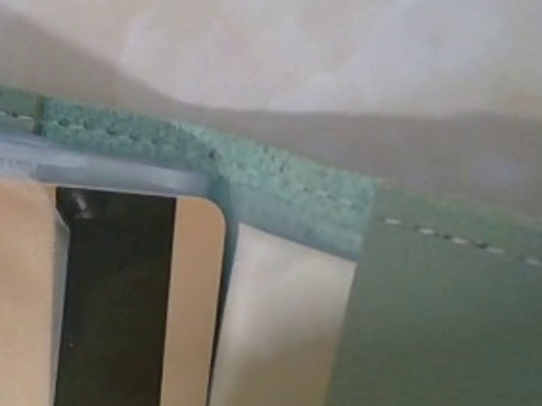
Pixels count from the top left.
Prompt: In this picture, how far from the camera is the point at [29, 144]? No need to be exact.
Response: 0.08 m

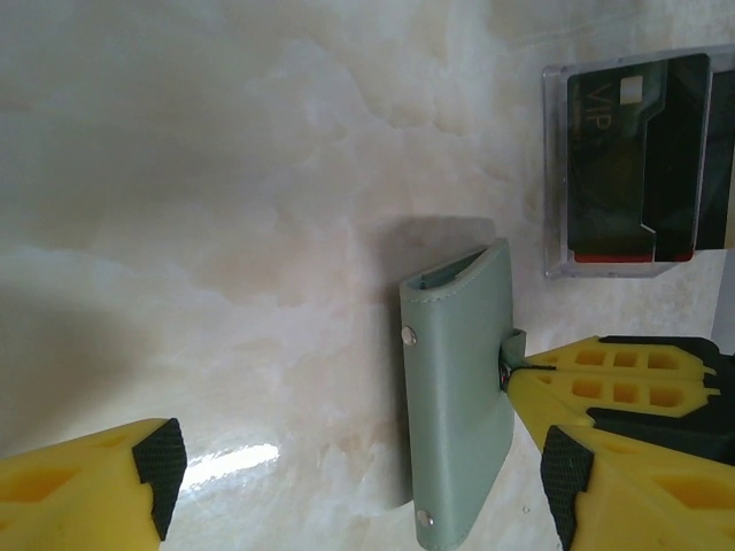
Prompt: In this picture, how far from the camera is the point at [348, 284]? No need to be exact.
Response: 0.15 m

